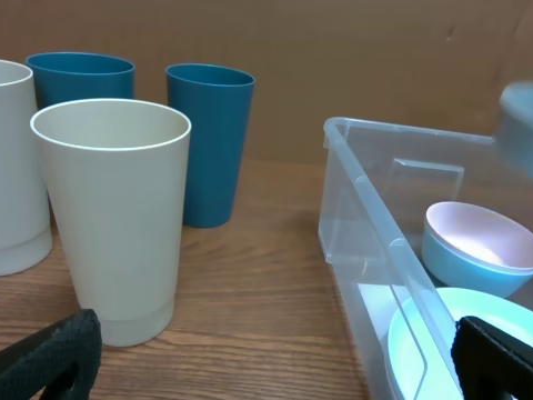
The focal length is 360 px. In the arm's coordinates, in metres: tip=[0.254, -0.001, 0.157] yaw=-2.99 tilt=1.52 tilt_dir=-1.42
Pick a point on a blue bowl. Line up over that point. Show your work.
Blue bowl: pixel (456, 267)
Going straight down, the gripper lands: below the image
Error right in the image ≈ 0.192 m
Error up in the image ≈ 0.205 m
Image right, in the arm's axes = (cos(yaw), sin(yaw)) = (cos(-2.99), sin(-2.99)) = (-0.989, -0.151)
Image up, in the arm's axes = (-sin(yaw), cos(yaw)) = (0.151, -0.989)
Move = error right × image right + error up × image up = 0.192 × (-0.989, -0.151) + 0.205 × (0.151, -0.989) = (-0.159, -0.232) m
Target = tip + move = (0.254, -0.001) + (-0.159, -0.232) = (0.095, -0.233) m
Length of the move = √((-0.159)² + (-0.232)²) = 0.281 m
Lined up already (within 0.02 m)? 0.281 ≥ 0.02, so no
